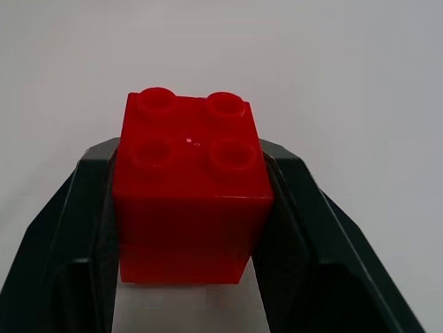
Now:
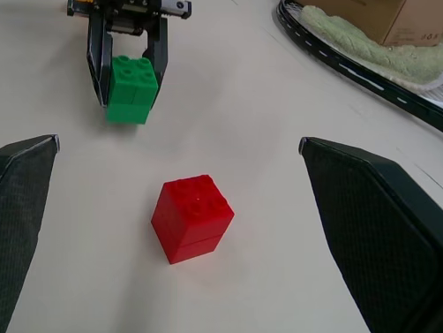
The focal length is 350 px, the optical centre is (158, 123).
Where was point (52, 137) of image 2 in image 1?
on the gripper
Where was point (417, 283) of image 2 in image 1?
on the gripper
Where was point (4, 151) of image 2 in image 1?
on the gripper
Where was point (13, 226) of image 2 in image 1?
on the gripper
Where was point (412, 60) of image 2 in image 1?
out of view
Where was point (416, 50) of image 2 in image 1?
out of view
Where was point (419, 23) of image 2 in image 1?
out of view
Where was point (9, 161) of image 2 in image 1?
on the gripper
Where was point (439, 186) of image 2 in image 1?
out of view
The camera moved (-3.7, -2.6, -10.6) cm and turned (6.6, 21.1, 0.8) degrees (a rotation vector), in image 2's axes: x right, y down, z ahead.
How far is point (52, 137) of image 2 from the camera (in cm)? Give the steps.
Same point in image 1: it moves with the camera, so can't triangulate
Estimated depth ~ 9.8 cm
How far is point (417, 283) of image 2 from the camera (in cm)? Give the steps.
Same point in image 1: it moves with the camera, so can't triangulate
Estimated depth ~ 5.7 cm
